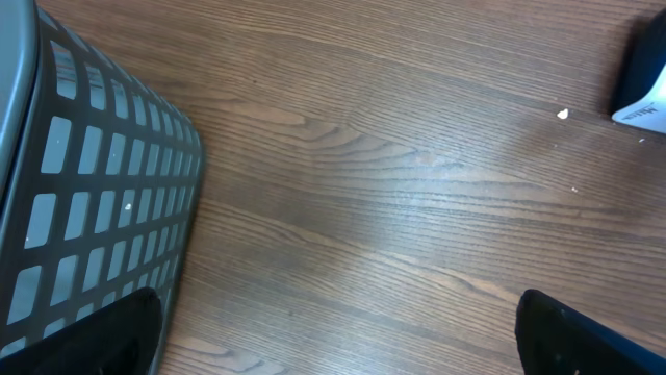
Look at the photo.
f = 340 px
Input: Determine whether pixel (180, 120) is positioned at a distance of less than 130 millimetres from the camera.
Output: no
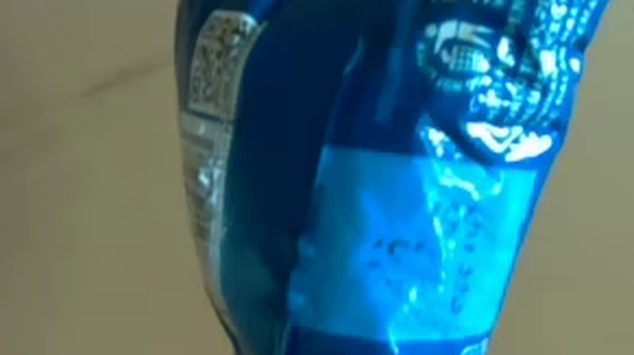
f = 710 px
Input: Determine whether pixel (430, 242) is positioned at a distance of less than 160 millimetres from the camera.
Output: yes
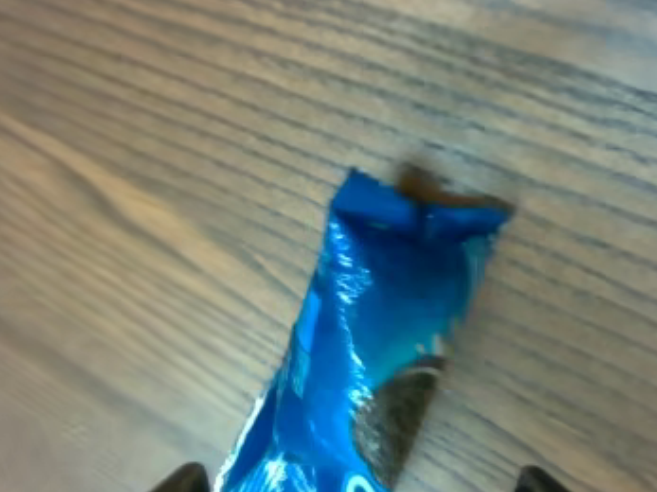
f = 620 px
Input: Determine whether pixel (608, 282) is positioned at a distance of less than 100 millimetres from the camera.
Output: no
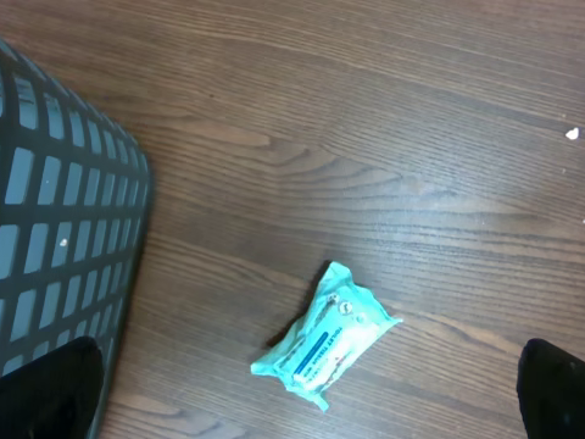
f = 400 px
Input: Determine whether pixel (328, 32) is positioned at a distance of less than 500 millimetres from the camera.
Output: yes
